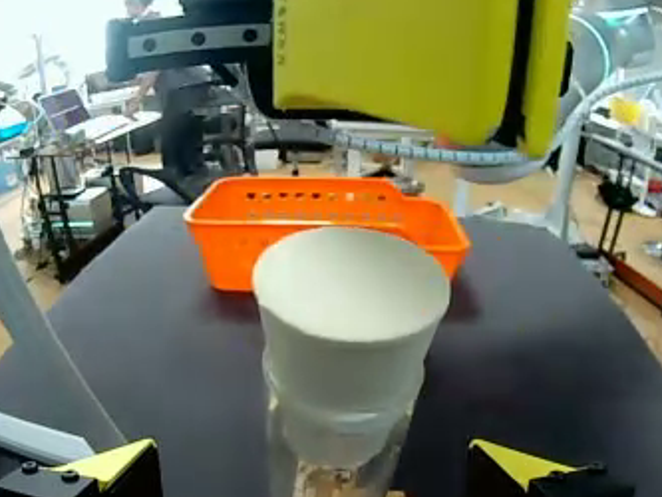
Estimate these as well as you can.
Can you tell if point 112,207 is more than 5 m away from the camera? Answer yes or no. no
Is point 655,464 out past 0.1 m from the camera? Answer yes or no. yes
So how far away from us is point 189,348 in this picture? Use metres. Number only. 0.365
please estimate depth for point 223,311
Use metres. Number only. 0.420
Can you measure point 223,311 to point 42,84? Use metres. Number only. 3.016
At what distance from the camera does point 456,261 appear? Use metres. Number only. 0.422
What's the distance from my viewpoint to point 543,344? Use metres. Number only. 0.381
